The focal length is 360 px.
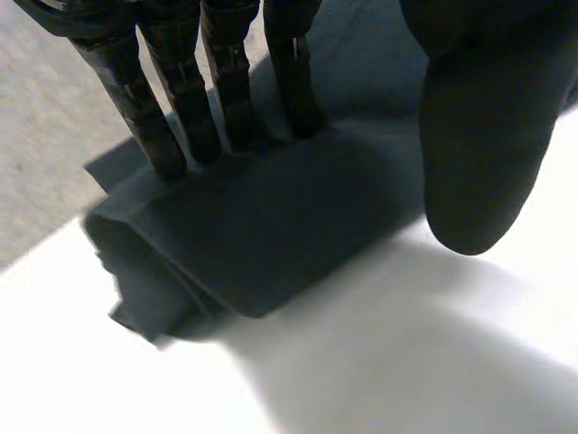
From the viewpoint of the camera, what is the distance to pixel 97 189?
56.1cm

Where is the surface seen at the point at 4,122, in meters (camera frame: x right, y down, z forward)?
(-0.394, -0.135, 0.485)

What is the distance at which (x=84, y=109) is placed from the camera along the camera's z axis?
53.0 cm

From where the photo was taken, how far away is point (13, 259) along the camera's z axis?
524mm

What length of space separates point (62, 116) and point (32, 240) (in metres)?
0.193

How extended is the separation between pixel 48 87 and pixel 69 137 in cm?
7.3

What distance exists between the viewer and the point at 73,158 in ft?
1.761

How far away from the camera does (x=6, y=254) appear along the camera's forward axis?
519 millimetres

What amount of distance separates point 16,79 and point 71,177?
146 mm

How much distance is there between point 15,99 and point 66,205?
0.525 feet

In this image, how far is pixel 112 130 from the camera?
555 millimetres

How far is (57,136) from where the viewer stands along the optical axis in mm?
520

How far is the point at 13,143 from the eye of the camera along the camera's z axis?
495 millimetres

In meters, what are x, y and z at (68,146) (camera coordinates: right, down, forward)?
(-0.334, -0.110, 0.529)
